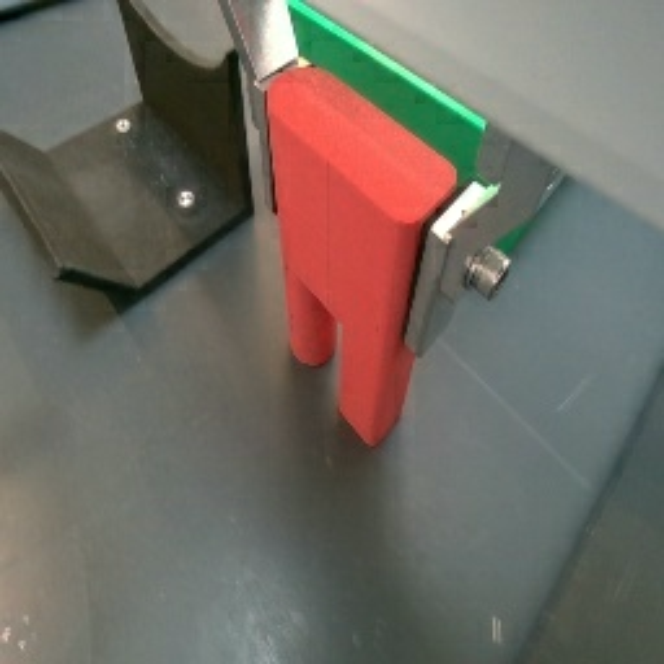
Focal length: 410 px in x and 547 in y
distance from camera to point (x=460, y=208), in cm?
10.3cm.

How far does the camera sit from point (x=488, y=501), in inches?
6.8in.

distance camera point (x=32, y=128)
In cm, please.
28.1cm.

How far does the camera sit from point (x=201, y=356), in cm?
20.0cm.

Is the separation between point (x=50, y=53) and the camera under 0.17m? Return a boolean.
False

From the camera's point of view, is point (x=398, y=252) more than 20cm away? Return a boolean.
False

